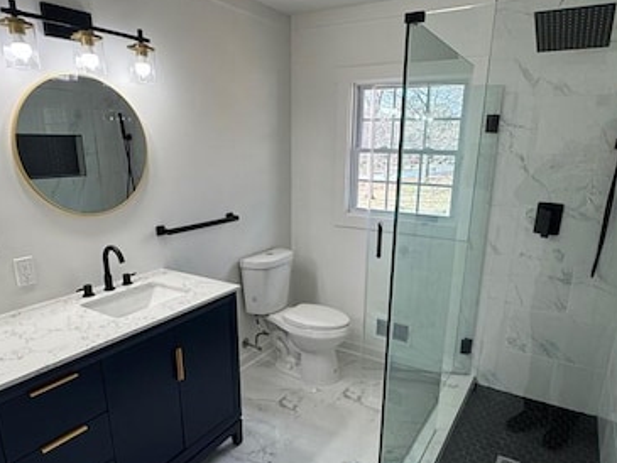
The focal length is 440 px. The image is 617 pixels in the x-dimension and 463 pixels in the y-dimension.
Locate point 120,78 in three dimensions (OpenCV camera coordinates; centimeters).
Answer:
(-86, -69, 213)

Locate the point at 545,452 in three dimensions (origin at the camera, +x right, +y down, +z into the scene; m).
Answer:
(1.19, 1.12, 2.11)

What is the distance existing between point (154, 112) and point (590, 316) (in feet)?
8.29

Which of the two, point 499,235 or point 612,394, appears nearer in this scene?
point 612,394

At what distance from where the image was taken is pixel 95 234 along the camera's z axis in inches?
81.5

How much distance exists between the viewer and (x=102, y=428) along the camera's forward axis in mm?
1552

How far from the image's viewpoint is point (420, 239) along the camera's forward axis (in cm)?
204

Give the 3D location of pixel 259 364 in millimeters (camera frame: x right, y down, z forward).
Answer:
(-344, 953, 3062)

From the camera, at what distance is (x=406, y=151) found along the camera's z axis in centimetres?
174

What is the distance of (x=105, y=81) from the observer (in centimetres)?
206

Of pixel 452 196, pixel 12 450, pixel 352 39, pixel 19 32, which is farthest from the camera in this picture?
pixel 352 39

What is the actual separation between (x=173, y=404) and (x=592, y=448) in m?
2.08

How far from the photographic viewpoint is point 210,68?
2.56m

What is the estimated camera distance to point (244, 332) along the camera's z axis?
9.90 ft

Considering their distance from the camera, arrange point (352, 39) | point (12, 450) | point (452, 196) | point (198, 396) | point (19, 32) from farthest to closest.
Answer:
point (352, 39), point (452, 196), point (198, 396), point (19, 32), point (12, 450)

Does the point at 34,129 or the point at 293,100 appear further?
the point at 293,100

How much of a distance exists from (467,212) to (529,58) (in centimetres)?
82

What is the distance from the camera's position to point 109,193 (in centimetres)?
211

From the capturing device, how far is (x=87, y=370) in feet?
4.87

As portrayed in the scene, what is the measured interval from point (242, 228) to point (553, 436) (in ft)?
7.08

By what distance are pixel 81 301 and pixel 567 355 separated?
2.54 m

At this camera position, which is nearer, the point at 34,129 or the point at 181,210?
the point at 34,129

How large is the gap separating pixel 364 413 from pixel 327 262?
111 centimetres
